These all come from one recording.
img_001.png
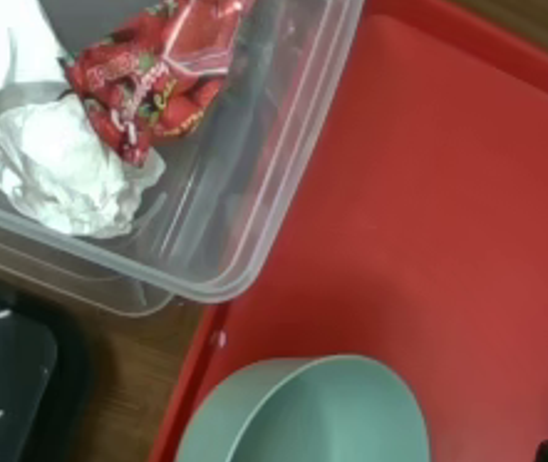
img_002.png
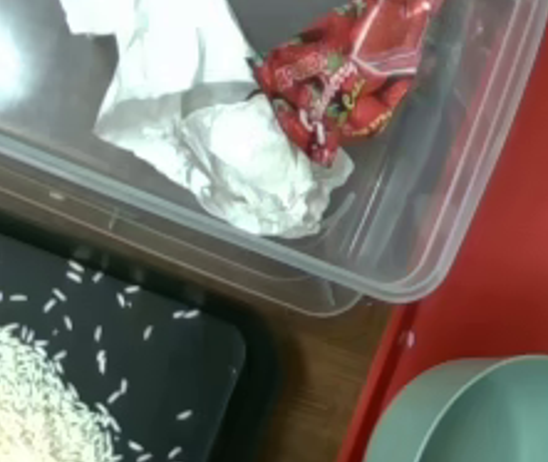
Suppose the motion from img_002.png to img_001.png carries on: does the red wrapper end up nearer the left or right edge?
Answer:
Left.
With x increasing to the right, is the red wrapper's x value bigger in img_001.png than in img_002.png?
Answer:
No.
